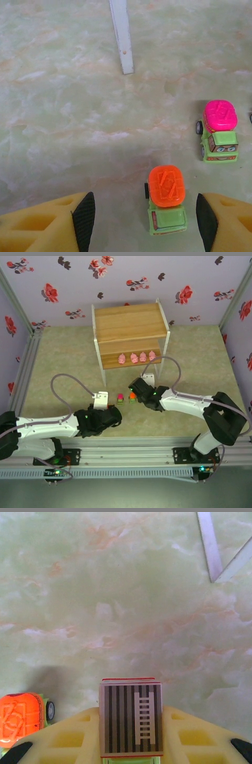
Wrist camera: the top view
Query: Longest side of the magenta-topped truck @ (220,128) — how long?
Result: close to 5.5 cm
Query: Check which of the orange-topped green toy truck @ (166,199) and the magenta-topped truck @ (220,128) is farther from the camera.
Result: The magenta-topped truck is farther.
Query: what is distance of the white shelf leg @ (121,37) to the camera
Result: I'd say 18.0 cm.
